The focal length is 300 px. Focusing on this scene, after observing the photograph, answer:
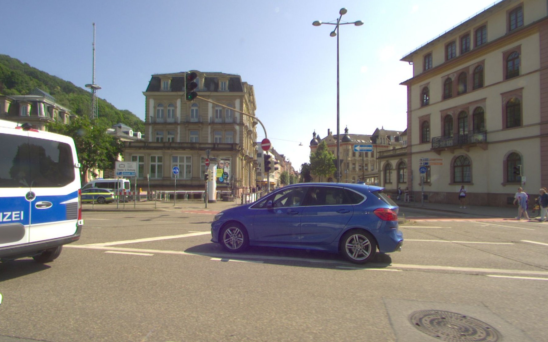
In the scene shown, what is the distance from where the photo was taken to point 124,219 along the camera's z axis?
14.5 m

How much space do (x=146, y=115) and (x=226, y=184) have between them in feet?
71.3

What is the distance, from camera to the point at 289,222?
6.20 m

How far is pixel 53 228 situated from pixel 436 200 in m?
32.5

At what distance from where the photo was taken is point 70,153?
529 cm

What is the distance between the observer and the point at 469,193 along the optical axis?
88.2ft

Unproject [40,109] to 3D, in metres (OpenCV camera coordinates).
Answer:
(-34.13, -8.62, 43.65)

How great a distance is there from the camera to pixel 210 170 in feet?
78.6

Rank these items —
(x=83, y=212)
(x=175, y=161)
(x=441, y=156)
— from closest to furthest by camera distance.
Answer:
(x=83, y=212) < (x=441, y=156) < (x=175, y=161)

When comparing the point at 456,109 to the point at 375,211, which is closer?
the point at 375,211

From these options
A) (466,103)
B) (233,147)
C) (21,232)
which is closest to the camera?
(21,232)

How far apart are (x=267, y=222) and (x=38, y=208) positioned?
396cm

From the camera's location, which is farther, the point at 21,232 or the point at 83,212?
the point at 83,212

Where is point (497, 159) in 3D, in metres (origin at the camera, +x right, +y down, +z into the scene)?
(18.16, -0.90, 24.93)

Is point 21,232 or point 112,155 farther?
point 112,155

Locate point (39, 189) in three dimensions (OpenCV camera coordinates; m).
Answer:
(-3.70, 0.29, 4.67)

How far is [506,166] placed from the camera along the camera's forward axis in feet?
79.6

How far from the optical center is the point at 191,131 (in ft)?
152

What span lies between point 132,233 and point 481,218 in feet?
57.7

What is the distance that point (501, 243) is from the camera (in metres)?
8.46

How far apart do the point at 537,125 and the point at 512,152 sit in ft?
8.14

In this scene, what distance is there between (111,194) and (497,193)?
34169 millimetres

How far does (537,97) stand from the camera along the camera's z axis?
22.3 m
